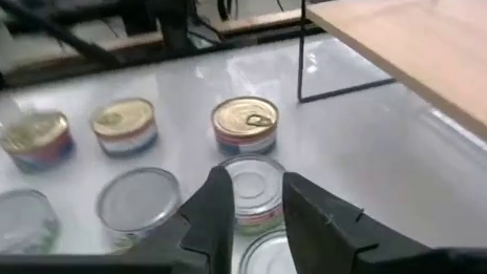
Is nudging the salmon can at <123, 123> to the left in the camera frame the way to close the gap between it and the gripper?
no
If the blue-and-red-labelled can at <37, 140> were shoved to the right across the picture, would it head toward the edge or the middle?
the middle
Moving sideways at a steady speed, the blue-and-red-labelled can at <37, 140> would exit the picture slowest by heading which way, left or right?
right
